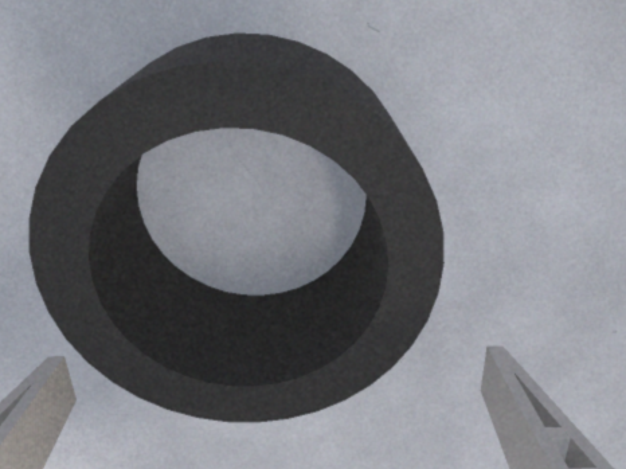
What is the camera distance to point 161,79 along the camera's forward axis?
0.118m

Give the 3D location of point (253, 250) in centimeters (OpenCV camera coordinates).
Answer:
(-2.1, 0.6, 19.2)

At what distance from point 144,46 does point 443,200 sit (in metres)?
0.106

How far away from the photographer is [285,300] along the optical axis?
7.65 inches

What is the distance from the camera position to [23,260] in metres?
0.190

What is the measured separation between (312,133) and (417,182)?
0.028 m

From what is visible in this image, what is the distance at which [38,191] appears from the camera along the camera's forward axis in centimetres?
12.8

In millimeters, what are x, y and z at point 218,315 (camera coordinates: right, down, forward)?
(-32, 27, 185)

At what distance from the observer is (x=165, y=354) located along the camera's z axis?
15.7 centimetres

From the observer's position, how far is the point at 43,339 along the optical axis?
0.206 meters

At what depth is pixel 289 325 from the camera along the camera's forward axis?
0.180 m

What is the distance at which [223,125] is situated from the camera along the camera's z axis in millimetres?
123

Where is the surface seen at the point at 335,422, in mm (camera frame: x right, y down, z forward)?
(9, 80, 230)

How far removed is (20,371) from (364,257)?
0.472 feet

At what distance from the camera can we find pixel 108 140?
12.3cm
